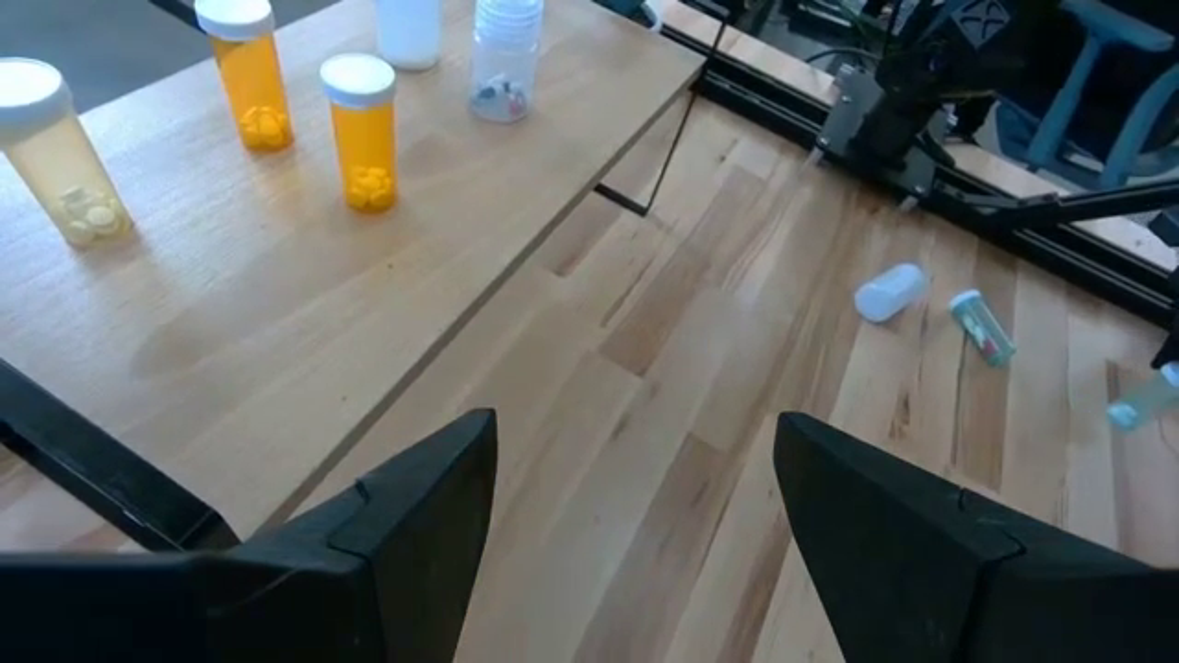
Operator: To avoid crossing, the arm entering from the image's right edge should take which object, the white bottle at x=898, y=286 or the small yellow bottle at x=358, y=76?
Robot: the white bottle
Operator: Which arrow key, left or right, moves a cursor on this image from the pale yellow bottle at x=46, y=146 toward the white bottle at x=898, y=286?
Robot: right
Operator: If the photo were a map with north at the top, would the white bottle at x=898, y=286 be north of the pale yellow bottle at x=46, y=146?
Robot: no
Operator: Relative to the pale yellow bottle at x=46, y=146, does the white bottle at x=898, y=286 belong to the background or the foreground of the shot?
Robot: the background
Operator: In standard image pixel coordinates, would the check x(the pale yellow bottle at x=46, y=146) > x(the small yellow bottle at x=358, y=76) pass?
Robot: no
